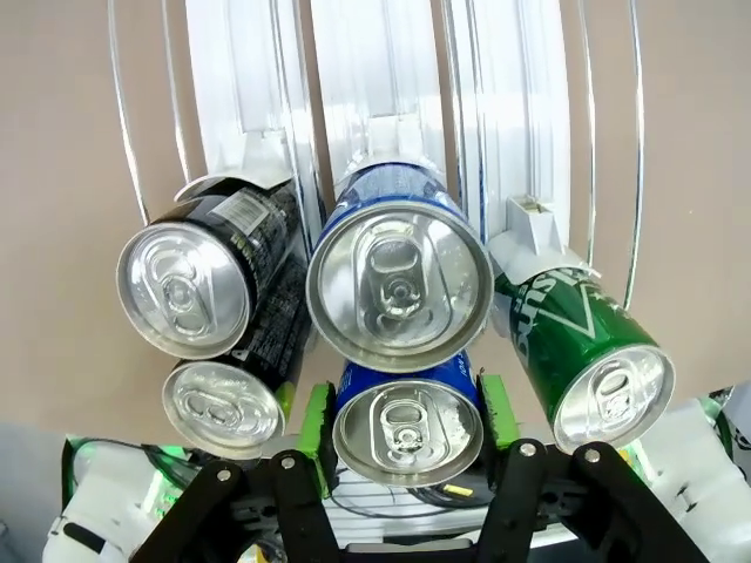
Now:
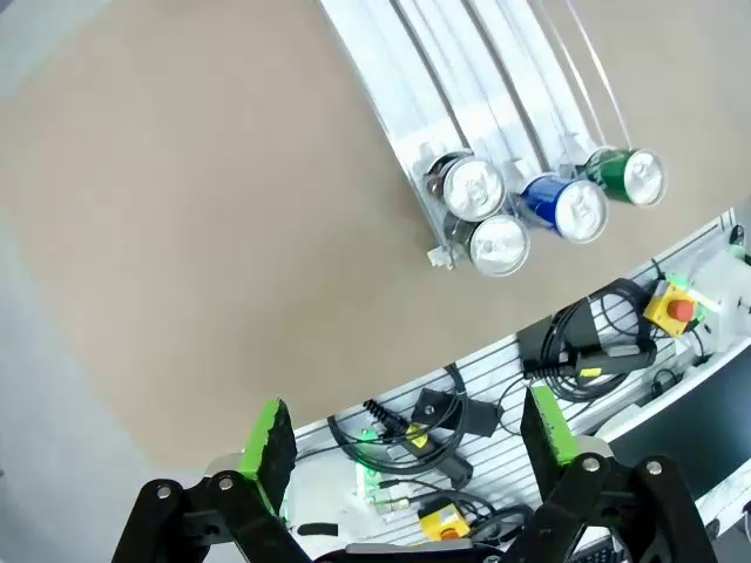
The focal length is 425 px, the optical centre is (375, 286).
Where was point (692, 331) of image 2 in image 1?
hidden
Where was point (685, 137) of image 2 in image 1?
[728, 272]
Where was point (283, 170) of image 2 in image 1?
[57, 124]
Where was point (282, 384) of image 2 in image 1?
[44, 386]
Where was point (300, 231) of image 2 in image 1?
[63, 217]
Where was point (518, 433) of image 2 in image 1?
[351, 511]
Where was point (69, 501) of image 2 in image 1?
out of view
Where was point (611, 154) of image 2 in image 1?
[576, 305]
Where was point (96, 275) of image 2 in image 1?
out of view
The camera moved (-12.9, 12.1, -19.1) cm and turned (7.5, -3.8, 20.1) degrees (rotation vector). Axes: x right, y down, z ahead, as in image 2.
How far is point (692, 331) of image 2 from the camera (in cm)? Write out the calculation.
In image 1: hidden, so can't triangulate
Estimated depth ≈ 64.1 cm
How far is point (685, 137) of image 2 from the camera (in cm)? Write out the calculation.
In image 1: (728, 272)
Lens distortion: too large to triangulate
Estimated depth ≈ 43.9 cm
